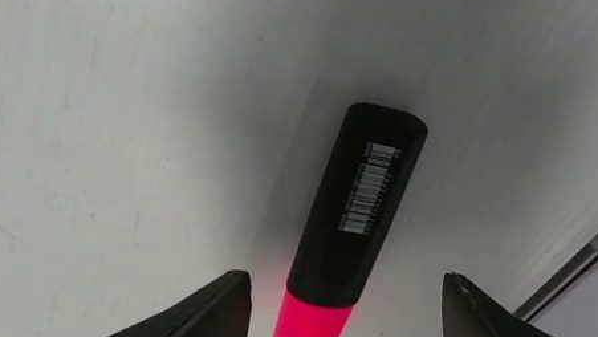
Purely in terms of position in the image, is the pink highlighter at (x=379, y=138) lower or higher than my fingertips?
Higher.
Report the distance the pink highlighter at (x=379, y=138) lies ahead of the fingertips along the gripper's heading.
0.028 meters.
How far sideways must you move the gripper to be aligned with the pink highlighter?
Right by 0.010 meters.
